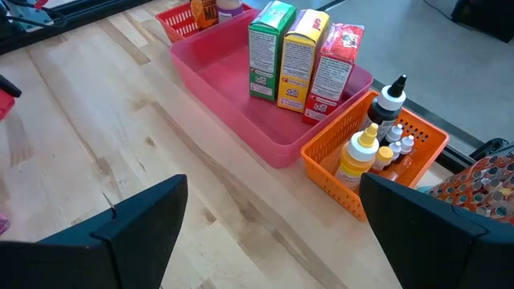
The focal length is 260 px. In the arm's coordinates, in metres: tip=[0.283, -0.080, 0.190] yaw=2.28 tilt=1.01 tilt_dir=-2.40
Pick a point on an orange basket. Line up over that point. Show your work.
Orange basket: at (318, 151)
Spot straight below the gripper: (275, 279)
Offset right in the image ≈ 0.058 m
Offset up in the image ≈ 0.138 m
Image right, in the arm's axes = (cos(yaw), sin(yaw)) = (cos(2.28), sin(2.28)) = (-0.651, 0.759)
Image up, in the arm's axes = (-sin(yaw), cos(yaw)) = (-0.759, -0.651)
Move = offset right × image right + offset up × image up = 0.058 × (-0.651, 0.759) + 0.138 × (-0.759, -0.651) = (-0.143, -0.046) m
New position = tip + move = (0.283, -0.080) + (-0.143, -0.046) = (0.140, -0.126) m
Distance to move = √((-0.143)² + (-0.046)²) = 0.150 m
Lined up to begin with (within 0.02 m)? 0.150 ≥ 0.02, so no
